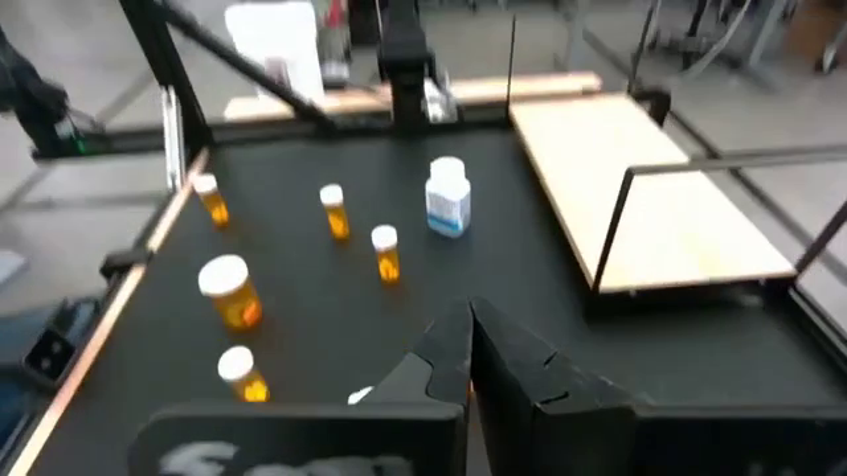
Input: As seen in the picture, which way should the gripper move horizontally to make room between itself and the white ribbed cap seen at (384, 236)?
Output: right
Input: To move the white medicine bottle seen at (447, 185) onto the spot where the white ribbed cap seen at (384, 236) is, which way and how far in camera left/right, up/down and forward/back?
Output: left: 6.9cm, down: 5.8cm, back: 4.4cm
